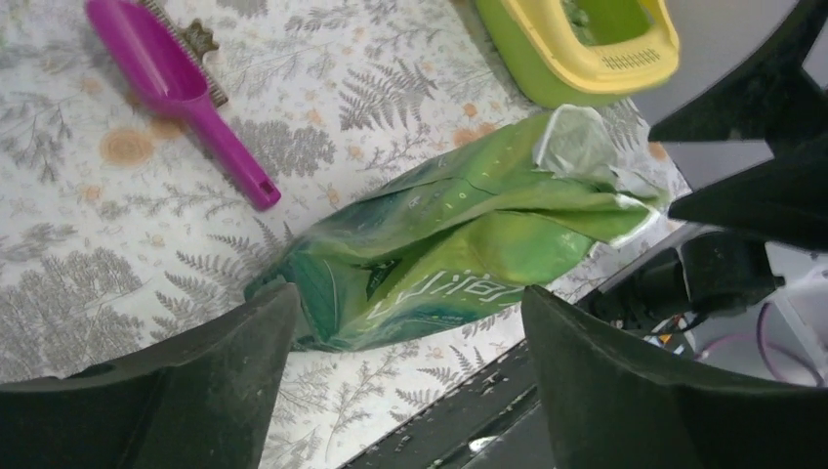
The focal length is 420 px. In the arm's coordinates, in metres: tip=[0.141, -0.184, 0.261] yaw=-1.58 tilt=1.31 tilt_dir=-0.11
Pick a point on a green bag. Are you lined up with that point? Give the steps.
Green bag: at (478, 227)
Where the gripper would land if lowered straight down: (346, 340)
Gap right in the image ≈ 0.045 m
Gap up in the image ≈ 0.044 m
Image right, in the arm's axes = (cos(yaw), sin(yaw)) = (cos(-1.58), sin(-1.58)) = (-0.009, -1.000)
Image up, in the arm's axes = (-sin(yaw), cos(yaw)) = (1.000, -0.009)
Move = gap right × image right + gap up × image up = 0.045 × (-0.009, -1.000) + 0.044 × (1.000, -0.009) = (0.044, -0.045) m
New position = tip + move = (0.141, -0.184) + (0.044, -0.045) = (0.185, -0.229) m
Distance to move = √(0.044² + (-0.045)²) = 0.063 m
Lined up (within 0.02 m)? 0.063 ≥ 0.02, so no
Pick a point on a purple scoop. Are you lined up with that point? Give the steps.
Purple scoop: at (168, 80)
Where the gripper would land if lowered straight down: (346, 340)
Gap right in the image ≈ -0.156 m
Gap up in the image ≈ 0.237 m
Image right, in the arm's axes = (cos(yaw), sin(yaw)) = (cos(-1.58), sin(-1.58)) = (-0.009, -1.000)
Image up, in the arm's axes = (-sin(yaw), cos(yaw)) = (1.000, -0.009)
Move = gap right × image right + gap up × image up = -0.156 × (-0.009, -1.000) + 0.237 × (1.000, -0.009) = (0.238, 0.154) m
New position = tip + move = (0.141, -0.184) + (0.238, 0.154) = (0.379, -0.030) m
Distance to move = √(0.238² + 0.154²) = 0.283 m
Lined up (within 0.02 m)? 0.283 ≥ 0.02, so no
